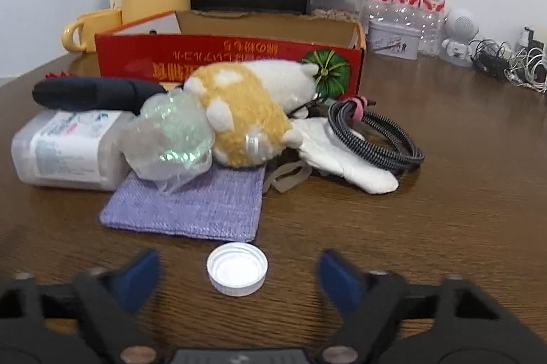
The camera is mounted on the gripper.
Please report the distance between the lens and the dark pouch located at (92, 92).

I'd say 0.239 m.

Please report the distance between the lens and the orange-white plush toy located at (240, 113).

I'd say 0.219 m.

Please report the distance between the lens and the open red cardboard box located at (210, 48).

I'd say 0.356 m.

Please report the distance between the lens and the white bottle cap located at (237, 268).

I'd say 0.167 m.

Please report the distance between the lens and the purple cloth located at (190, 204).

I'd say 0.213 m.

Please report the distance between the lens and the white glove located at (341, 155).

I'd say 0.244 m.

